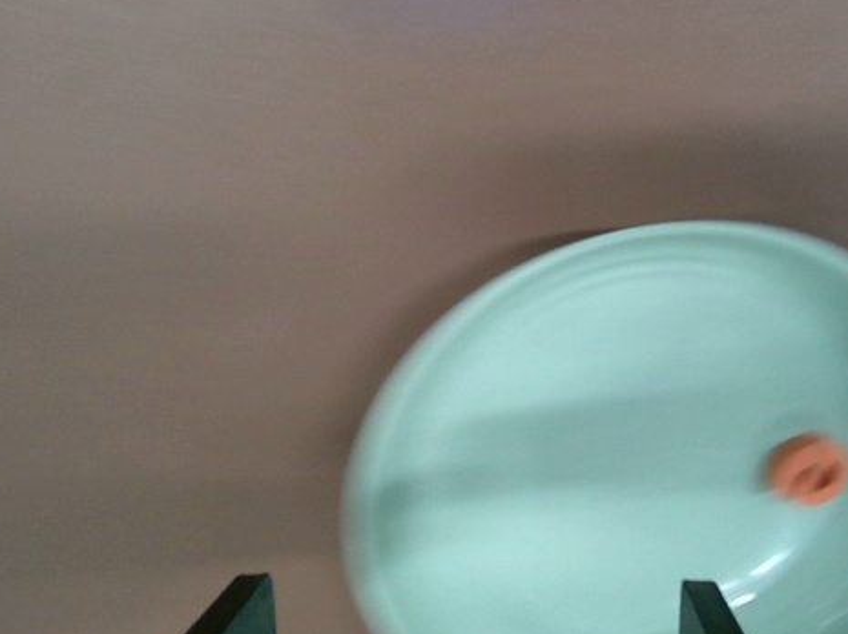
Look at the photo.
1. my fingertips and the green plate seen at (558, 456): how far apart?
78mm
